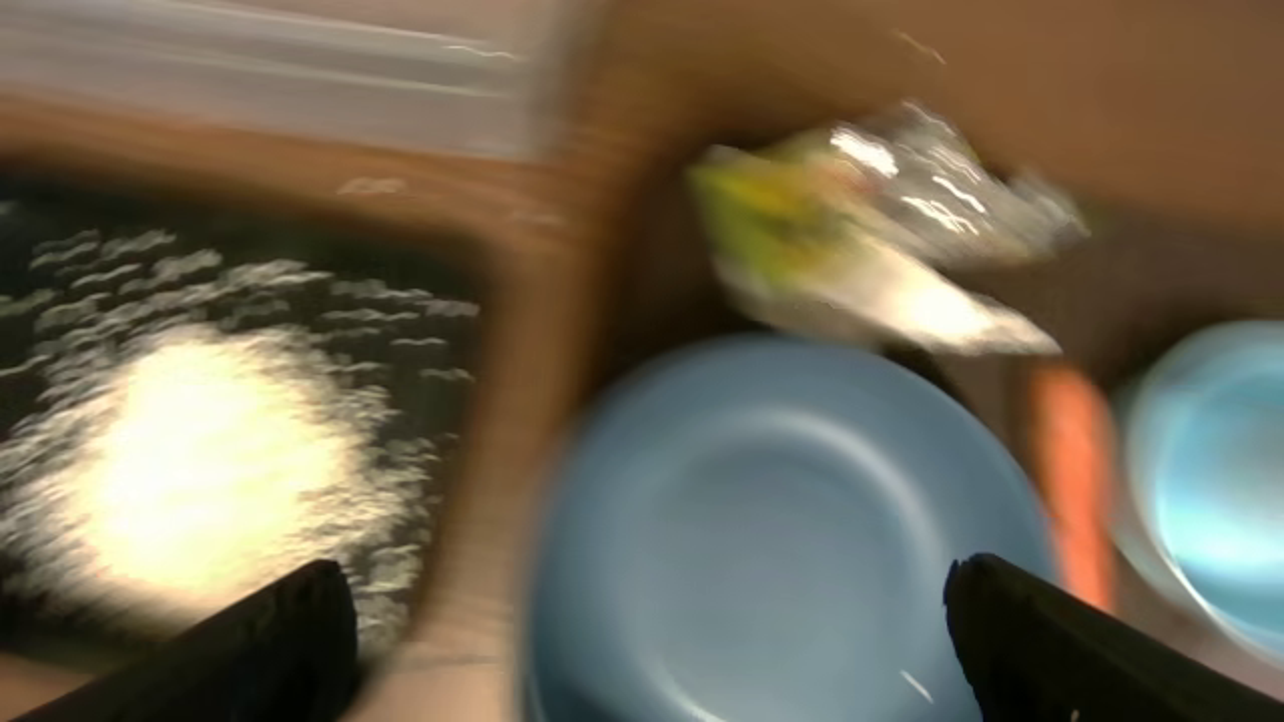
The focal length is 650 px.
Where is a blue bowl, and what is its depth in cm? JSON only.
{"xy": [783, 490], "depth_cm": 29.0}
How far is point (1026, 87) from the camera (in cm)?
33.3
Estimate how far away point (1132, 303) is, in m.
0.312
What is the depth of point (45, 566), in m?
0.278
